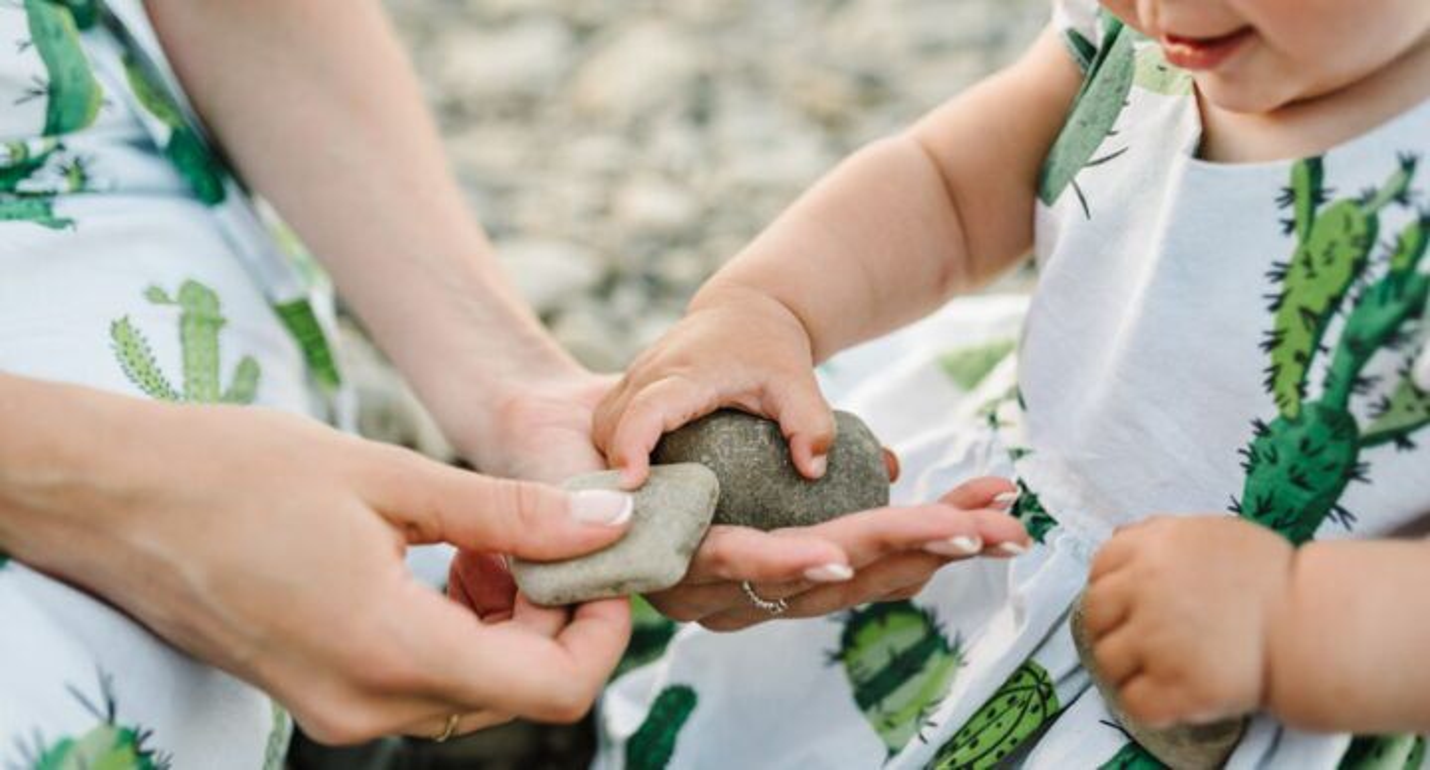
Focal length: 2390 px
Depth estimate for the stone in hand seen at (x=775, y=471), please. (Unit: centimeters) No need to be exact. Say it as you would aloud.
sixty-three centimetres
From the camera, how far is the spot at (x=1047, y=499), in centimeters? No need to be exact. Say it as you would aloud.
sixty-seven centimetres
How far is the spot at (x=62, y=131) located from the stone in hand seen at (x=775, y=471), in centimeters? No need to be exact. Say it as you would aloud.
twenty-three centimetres
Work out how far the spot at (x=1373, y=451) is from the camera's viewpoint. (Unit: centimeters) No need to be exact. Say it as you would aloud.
fifty-nine centimetres
